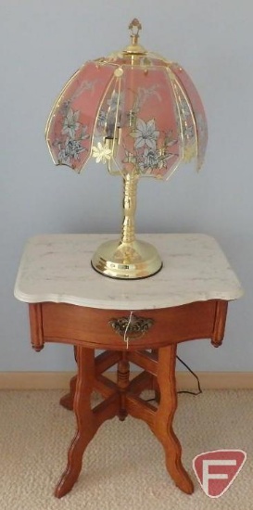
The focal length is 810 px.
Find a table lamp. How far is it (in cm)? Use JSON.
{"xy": [129, 135], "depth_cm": 173.3}
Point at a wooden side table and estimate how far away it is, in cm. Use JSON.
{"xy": [124, 328], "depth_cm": 183.9}
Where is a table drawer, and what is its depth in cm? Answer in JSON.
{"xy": [109, 338], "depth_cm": 185.9}
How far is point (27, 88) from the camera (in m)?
2.050
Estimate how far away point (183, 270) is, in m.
1.940
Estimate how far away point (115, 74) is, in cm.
171.1
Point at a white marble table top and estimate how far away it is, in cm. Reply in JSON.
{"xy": [95, 289], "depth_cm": 183.9}
